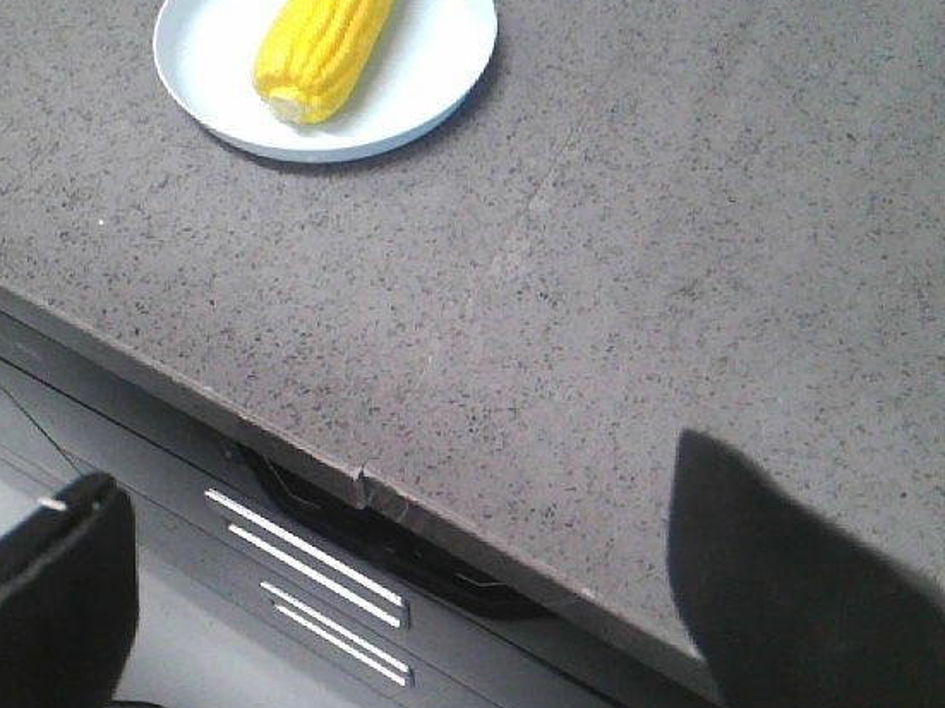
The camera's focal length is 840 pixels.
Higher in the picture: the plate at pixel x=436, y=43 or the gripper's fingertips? The plate at pixel x=436, y=43.
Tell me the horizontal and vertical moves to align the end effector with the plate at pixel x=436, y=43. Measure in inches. Right 0.8 in, then up 1.5 in.
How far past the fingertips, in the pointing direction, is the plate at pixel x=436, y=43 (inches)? 15.5 in.
